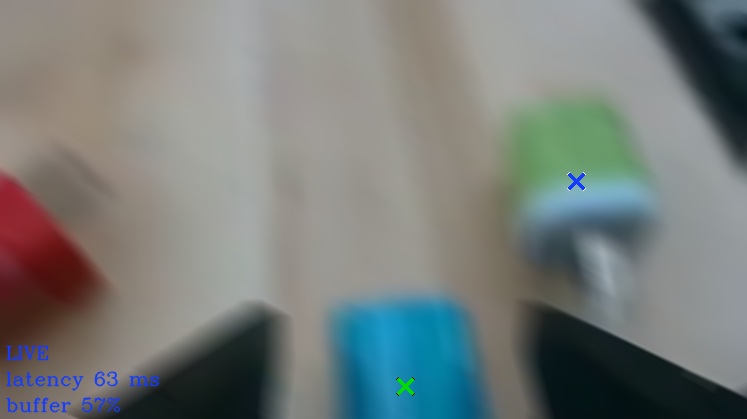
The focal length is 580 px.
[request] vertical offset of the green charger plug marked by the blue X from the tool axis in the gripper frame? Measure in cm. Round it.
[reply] 2 up
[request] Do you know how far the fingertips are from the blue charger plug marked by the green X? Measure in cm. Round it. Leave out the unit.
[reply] 1
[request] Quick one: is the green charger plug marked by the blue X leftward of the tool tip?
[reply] No.
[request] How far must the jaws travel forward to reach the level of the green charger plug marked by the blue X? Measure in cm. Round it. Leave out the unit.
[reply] 3
